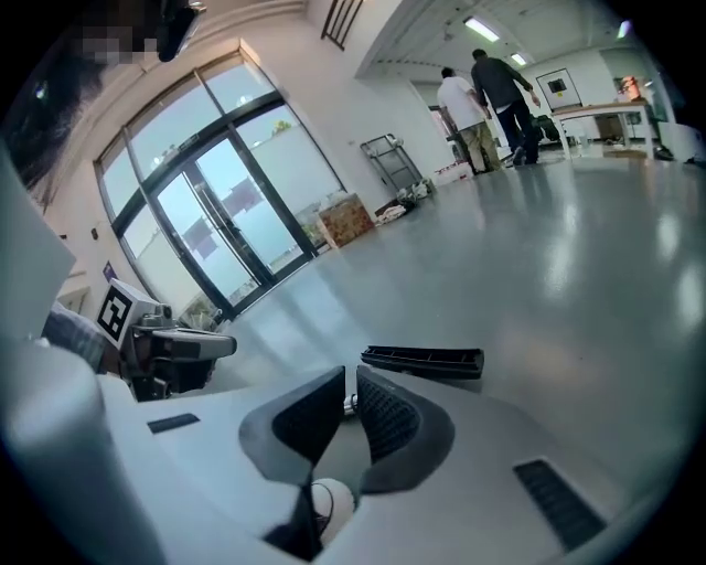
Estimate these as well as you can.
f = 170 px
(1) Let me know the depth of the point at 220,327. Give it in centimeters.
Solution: 211.1 cm
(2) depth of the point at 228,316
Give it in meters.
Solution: 2.219 m
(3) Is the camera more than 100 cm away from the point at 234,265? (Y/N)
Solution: Y
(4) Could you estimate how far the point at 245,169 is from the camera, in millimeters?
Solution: 1859 mm
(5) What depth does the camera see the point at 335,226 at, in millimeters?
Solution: 2017 mm
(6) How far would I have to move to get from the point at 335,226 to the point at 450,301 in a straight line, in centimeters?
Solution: 183.8 cm
